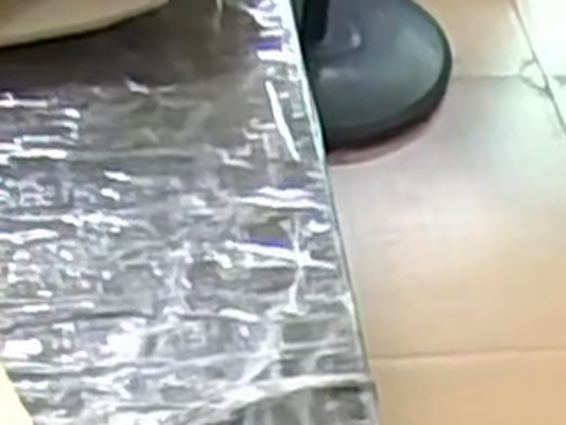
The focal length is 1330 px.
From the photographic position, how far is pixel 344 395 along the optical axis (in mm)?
518

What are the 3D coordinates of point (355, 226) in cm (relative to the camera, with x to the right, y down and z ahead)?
(9.4, 1.9, 175.5)

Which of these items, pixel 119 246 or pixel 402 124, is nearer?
pixel 119 246

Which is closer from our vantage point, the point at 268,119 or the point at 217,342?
the point at 217,342

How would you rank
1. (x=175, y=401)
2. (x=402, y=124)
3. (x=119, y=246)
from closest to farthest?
(x=175, y=401), (x=119, y=246), (x=402, y=124)

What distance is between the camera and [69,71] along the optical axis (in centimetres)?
65.6

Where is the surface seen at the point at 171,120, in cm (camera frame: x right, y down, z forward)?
(-5.3, -4.4, 63.5)

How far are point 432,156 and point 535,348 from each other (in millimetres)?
350

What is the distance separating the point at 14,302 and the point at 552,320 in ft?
3.885

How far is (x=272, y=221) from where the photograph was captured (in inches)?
23.33

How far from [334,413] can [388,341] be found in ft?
3.623

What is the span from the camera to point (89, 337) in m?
0.536

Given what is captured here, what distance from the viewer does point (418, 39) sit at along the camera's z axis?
2037 millimetres

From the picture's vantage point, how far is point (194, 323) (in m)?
0.546

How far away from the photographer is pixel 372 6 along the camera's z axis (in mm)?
2104

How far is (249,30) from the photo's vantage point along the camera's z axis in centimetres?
69.4

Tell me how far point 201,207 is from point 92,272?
6.2cm

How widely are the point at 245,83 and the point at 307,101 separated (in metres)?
0.031

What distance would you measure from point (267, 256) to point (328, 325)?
0.046 meters

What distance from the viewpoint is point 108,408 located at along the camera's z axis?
512mm

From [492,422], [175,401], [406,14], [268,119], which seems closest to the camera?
[175,401]

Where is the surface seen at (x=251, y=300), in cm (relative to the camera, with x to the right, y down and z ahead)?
(-1.3, 3.7, 55.7)

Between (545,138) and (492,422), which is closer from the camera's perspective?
(492,422)
